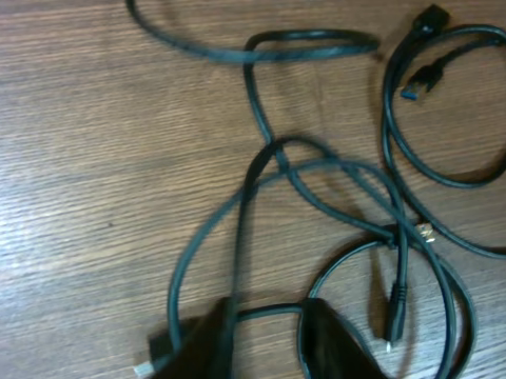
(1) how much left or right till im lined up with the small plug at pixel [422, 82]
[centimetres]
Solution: right 9.9
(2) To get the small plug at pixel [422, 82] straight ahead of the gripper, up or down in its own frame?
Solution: up
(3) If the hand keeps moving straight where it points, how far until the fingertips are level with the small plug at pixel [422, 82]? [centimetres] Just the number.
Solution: 16.5
